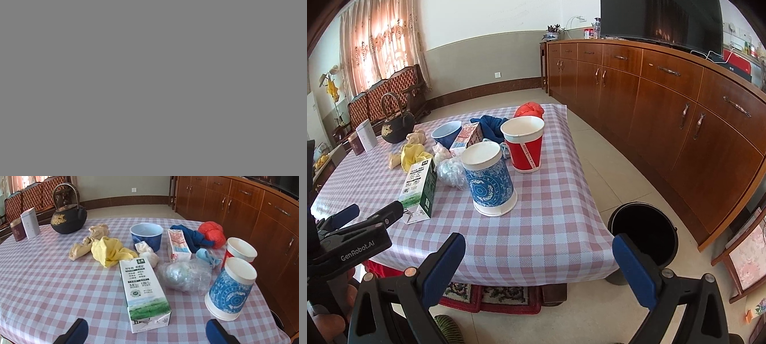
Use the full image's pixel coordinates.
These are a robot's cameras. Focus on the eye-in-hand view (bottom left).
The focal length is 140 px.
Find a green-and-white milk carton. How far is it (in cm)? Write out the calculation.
Position in the image: (144, 293)
Edges: (125, 297), (162, 289)
Size in pixels = sqrt((162 - 125)^2 + (297 - 289)^2) = 38 px
True size ≈ 5.3 cm
Distance from the camera = focal length * true size / size in pixels = 140 * 5.3 / 38 = 19.5 cm
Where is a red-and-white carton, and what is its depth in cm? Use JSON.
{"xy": [178, 246], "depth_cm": 26.7}
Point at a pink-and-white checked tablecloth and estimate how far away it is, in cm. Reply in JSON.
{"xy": [35, 284], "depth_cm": 25.2}
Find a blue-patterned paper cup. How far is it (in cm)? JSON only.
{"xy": [232, 288], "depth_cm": 16.4}
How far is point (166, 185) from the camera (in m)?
2.187
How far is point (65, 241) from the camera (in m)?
0.398
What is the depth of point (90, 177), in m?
1.843
